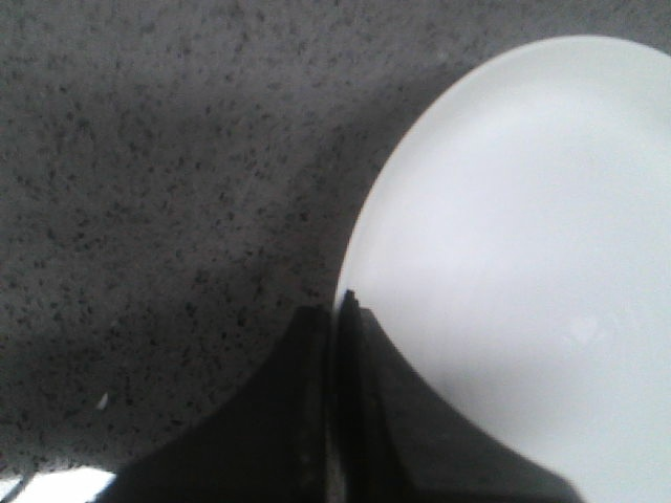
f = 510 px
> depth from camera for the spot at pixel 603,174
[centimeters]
Close to 18.8 cm.
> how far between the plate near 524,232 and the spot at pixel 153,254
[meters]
I get 0.123 m.
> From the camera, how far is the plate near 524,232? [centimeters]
The plate near 524,232 sits about 17.8 cm away.
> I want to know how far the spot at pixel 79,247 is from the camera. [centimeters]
Its depth is about 15.5 cm.
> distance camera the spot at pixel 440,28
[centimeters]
The depth is 20.4 cm.
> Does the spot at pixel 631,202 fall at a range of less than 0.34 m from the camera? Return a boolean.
true
